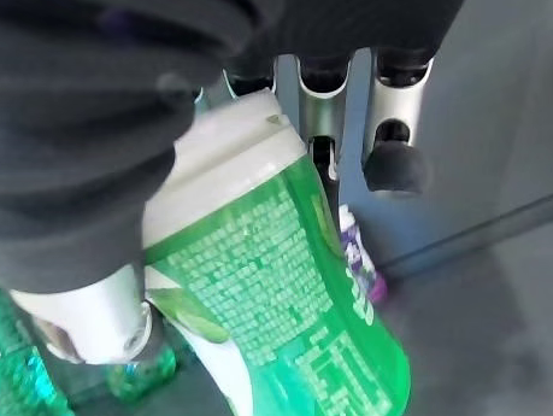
Where along the depth axis is the spot at pixel (277, 197), counting from the camera? Report lengths in m.
~0.082 meters.
Where along the depth axis is the spot at pixel (4, 59), counting from the camera? Report lengths in m.
~0.046 meters.
Where along the depth axis is the spot at pixel (88, 314), counting from the camera? Report lengths in m.
~0.072 meters.
Where along the depth axis is the spot at pixel (172, 85), counting from the camera? Report lengths in m.
~0.059 meters.
Where along the depth axis is the spot at pixel (87, 311), counting from the camera? Report lengths in m.
~0.072 meters.
Where along the depth axis is the spot at pixel (125, 300), counting from the camera? Report lengths in m.
~0.076 meters.
Depth reading at the spot at pixel (289, 340)? Report lengths in m.
~0.093 meters.
